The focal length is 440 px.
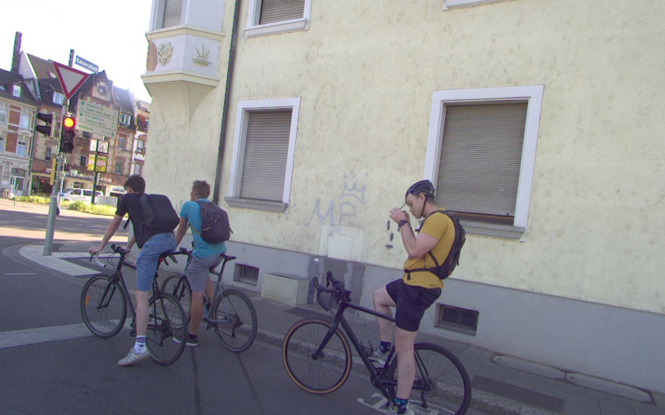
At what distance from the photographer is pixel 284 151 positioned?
847 centimetres

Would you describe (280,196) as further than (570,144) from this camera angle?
Yes

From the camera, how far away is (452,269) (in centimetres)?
351

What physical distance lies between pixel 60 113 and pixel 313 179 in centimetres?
6049

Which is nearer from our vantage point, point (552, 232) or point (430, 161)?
point (552, 232)

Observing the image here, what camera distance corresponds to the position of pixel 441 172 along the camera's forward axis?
274 inches

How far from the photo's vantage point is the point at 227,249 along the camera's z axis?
17.0 ft

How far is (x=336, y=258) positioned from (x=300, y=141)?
2.20 meters

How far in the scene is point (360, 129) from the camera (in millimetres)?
7537

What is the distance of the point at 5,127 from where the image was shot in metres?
50.5

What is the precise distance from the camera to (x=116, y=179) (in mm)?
63346

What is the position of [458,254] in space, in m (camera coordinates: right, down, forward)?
(1.00, 0.36, 3.55)

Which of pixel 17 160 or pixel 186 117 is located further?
pixel 17 160

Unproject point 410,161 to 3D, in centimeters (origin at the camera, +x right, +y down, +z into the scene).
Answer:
(123, -71, 707)

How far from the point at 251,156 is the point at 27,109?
57334 millimetres

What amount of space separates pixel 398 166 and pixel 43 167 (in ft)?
199

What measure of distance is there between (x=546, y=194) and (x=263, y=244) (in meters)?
4.82

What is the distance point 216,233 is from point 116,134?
7.53 meters

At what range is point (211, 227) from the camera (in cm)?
491

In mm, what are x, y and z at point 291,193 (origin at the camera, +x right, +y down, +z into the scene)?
(-776, -247, 8108)

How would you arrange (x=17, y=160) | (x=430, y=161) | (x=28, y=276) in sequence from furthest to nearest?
(x=17, y=160) → (x=28, y=276) → (x=430, y=161)

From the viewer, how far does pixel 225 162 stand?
896cm

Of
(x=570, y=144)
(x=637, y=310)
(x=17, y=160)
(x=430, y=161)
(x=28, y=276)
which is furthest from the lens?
(x=17, y=160)
